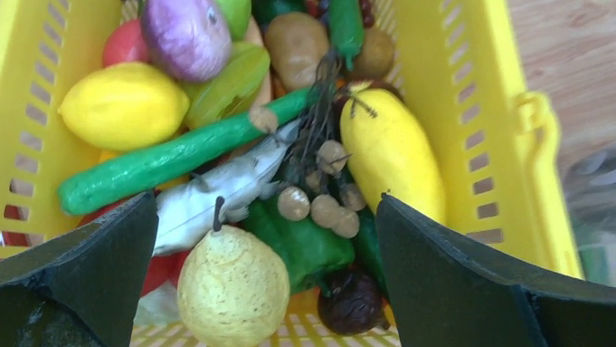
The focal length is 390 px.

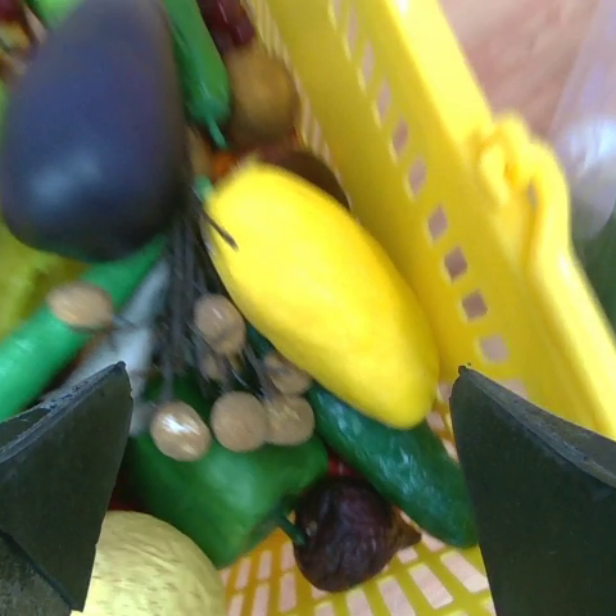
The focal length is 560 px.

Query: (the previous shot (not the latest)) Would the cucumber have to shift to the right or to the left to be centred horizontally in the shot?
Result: Right.
